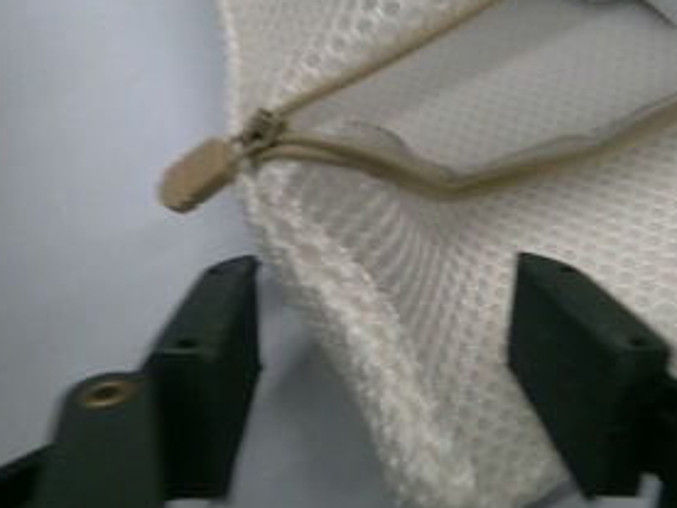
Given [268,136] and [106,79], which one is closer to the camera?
[268,136]

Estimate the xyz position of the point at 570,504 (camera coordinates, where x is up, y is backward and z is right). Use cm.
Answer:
(-3.9, -8.2, 3.6)

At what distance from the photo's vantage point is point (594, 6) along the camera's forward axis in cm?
15.4

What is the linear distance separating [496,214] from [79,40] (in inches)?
6.71

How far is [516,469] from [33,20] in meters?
0.231

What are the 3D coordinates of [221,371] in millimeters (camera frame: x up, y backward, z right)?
(-16, -71, -16)

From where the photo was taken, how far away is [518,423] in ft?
0.285

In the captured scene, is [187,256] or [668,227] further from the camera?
[187,256]

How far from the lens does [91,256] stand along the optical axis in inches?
5.51

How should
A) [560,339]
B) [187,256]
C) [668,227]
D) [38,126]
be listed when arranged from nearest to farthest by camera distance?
[560,339] < [668,227] < [187,256] < [38,126]

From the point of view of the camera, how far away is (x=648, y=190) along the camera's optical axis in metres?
0.107

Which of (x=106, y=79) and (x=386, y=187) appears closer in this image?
(x=386, y=187)

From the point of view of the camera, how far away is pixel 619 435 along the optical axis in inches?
2.61

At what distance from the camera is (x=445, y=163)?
4.73 inches

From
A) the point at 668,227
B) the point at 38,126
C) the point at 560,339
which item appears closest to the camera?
the point at 560,339

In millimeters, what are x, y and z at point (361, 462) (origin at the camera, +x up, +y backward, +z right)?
(-41, -103, 5)

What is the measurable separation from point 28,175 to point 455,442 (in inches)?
5.78

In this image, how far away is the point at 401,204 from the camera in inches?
4.05

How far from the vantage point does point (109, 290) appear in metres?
0.133

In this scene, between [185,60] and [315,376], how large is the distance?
0.402 feet

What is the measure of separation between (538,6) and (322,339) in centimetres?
12.7

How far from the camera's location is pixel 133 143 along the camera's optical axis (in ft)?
0.530

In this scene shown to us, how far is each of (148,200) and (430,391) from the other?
0.098 meters
